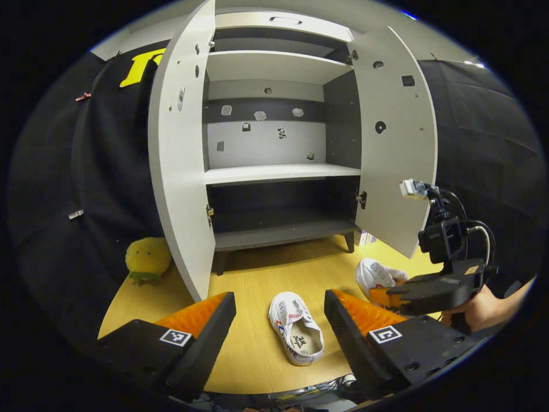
Q1. How much deeper does the surface at (233, 161) sit in the image than the surface at (376, 212)? [cm]
A1. ~22.7 cm

Q2. How long would a straight line from the surface at (317, 161) to the surface at (284, 106) be? [cm]
A2. ~30.3 cm

Q3. distance from camera to the surface at (317, 161)? [cm]
A3. ~75.6 cm

Q4. does the surface at (368, 158) sit further than 100 cm away from the lens
Yes or no?
A4. no

Q5. What's the distance to the surface at (128, 189) from the camera position? [cm]
A5. ~65.9 cm

Q6. How far is the surface at (288, 120) from me, looking through this camera? [cm]
A6. ~67.6 cm

